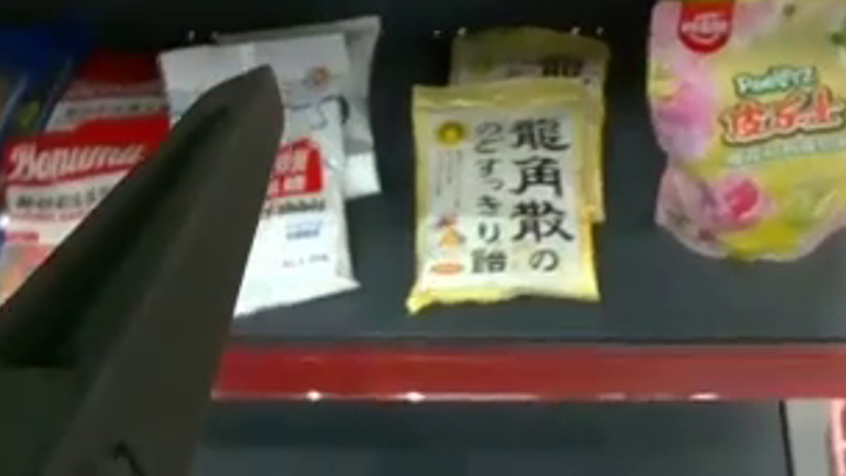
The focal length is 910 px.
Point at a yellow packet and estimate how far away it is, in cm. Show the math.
Location: (499, 132)
Endpoints: (417, 196), (581, 190)
Size in pixels = √((581 − 417)² + (196 − 190)²) = 164 px
Actual size ≈ 12.2 cm
Depth = focal length × actual size ÷ size in pixels = 910 × 12.2 ÷ 164 = 67.7 cm
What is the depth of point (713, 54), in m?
0.57
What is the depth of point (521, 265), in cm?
64.2
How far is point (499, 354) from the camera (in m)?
0.63
